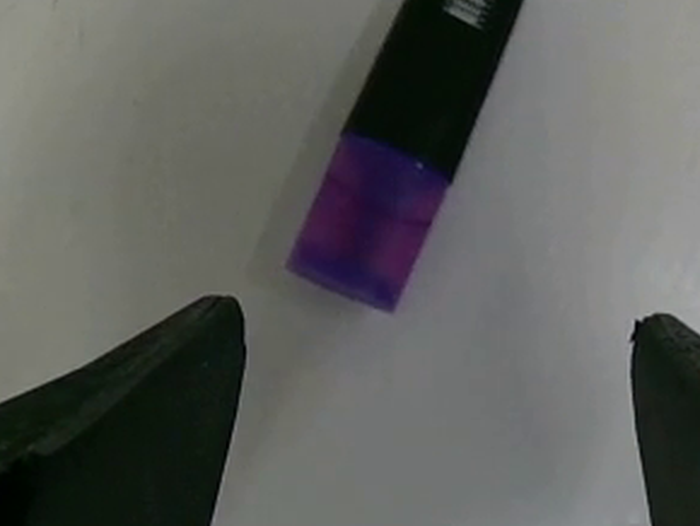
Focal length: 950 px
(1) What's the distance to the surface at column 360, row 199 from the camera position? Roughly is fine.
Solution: The distance between the lens and the surface at column 360, row 199 is 8 inches.
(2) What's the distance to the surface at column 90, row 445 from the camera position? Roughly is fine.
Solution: The distance between the lens and the surface at column 90, row 445 is 4 inches.
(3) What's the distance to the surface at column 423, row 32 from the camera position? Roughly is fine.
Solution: The distance between the lens and the surface at column 423, row 32 is 8 inches.
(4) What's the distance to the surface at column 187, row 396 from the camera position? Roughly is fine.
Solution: The distance between the lens and the surface at column 187, row 396 is 5 inches.
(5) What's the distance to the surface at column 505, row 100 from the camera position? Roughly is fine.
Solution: The distance between the lens and the surface at column 505, row 100 is 9 inches.
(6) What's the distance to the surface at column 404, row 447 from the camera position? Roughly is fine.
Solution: The distance between the lens and the surface at column 404, row 447 is 9 inches.
